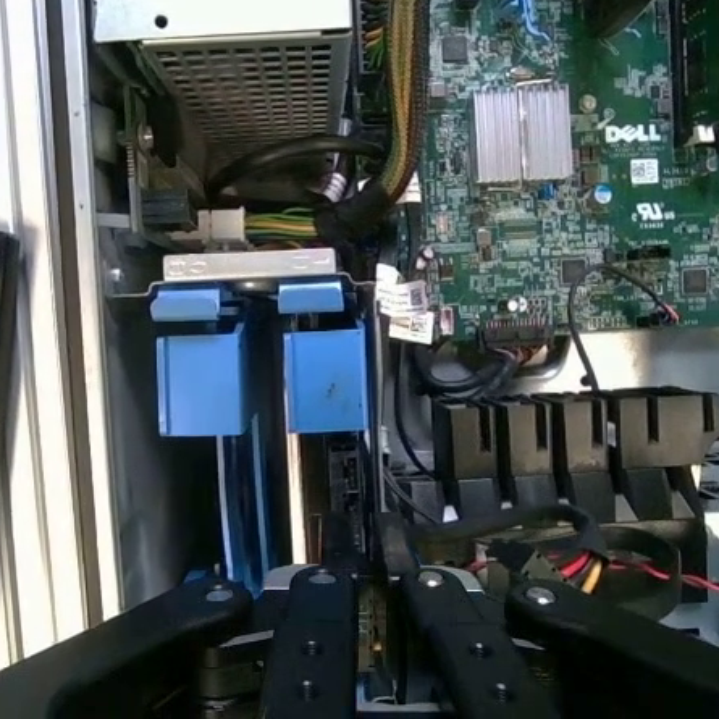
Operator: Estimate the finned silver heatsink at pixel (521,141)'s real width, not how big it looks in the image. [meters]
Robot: Roughly 0.045 m.
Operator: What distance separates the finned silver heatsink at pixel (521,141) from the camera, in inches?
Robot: Its depth is about 11.5 in.
